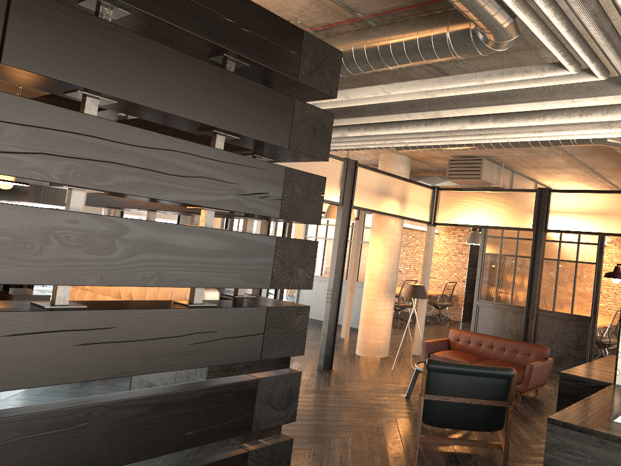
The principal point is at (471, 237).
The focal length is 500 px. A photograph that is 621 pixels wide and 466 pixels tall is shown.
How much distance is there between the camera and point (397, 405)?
17.3ft

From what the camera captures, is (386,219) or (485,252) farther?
(485,252)

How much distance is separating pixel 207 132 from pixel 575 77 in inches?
81.6

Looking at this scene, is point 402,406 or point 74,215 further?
point 402,406

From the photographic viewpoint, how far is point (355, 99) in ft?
13.2

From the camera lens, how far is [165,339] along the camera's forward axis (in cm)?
229

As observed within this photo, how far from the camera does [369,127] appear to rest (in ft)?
16.0

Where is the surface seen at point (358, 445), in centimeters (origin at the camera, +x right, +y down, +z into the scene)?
(-90, 167, 406)

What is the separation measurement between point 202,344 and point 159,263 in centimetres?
45

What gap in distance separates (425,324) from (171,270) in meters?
10.00

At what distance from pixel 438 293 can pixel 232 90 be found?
10.7 m

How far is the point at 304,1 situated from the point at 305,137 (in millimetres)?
1009

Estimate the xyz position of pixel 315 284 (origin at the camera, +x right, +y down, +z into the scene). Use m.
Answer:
(-3.41, 1.03, 11.07)

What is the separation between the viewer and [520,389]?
5.87 meters

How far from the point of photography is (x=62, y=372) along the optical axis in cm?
197

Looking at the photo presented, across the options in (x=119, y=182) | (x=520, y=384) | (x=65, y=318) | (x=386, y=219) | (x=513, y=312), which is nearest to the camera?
(x=65, y=318)

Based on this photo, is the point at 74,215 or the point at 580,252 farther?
the point at 580,252

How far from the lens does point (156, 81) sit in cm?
219

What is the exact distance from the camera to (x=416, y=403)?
5.43 meters

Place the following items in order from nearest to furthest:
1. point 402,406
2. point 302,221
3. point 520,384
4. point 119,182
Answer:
point 119,182, point 302,221, point 402,406, point 520,384

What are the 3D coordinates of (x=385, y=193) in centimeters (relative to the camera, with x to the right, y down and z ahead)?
(-123, -64, 728)

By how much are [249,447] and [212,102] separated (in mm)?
1821

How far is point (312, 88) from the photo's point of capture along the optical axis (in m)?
2.92
